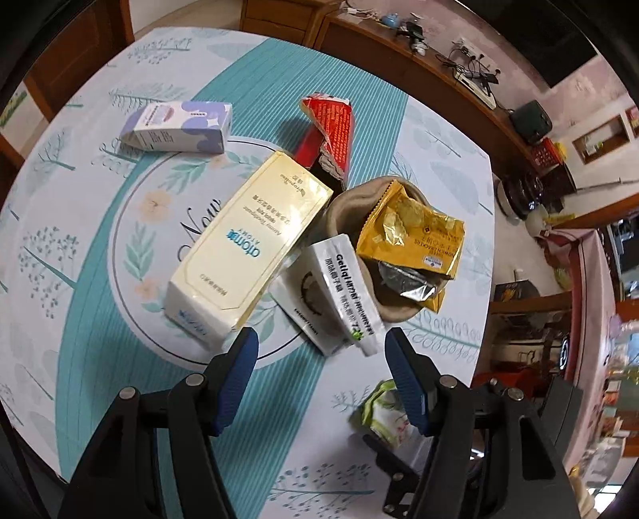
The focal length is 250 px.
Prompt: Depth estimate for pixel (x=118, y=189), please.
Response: about 6.1 inches

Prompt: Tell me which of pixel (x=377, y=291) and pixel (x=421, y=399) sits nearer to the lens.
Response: pixel (x=421, y=399)

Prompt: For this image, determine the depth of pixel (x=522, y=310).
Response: about 32.7 inches

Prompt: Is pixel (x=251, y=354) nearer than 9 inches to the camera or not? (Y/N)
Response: Y

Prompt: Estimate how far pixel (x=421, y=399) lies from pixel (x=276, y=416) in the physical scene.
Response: about 5.3 inches

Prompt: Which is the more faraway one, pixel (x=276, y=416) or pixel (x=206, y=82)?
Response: pixel (x=206, y=82)

